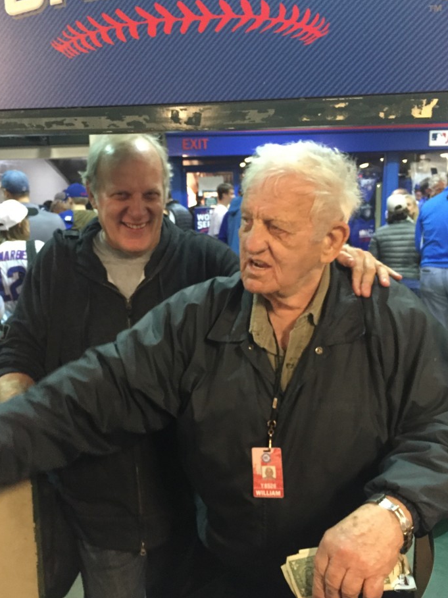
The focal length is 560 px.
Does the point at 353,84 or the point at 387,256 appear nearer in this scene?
the point at 353,84

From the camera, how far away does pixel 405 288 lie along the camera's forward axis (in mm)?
1382

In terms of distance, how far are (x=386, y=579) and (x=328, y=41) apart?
1.04 m

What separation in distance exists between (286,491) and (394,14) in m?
1.03

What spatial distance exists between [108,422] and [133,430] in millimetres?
76

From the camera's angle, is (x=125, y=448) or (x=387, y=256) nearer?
(x=125, y=448)

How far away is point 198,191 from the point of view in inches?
354

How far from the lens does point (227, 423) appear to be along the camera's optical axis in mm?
1294

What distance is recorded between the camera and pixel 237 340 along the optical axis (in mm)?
1317

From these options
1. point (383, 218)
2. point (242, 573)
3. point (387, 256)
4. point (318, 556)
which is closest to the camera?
point (318, 556)

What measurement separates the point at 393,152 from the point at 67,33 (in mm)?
7976

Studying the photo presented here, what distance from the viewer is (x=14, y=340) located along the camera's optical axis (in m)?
1.63

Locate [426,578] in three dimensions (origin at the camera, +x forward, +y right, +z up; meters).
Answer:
(1.32, 0.48, -0.66)

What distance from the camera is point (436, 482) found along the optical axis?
42.7 inches

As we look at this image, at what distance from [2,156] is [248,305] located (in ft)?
27.0

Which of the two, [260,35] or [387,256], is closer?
[260,35]

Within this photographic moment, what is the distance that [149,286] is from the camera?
162cm

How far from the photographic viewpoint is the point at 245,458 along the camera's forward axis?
1.30 metres

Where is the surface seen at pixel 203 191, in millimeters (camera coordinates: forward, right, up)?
(8979, -328, 1728)

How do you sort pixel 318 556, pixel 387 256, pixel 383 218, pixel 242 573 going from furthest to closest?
pixel 383 218
pixel 387 256
pixel 242 573
pixel 318 556

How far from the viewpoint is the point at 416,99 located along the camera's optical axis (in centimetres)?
111

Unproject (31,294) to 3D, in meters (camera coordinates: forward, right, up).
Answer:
(1.67, -0.58, 0.01)

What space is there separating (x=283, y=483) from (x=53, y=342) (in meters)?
0.78
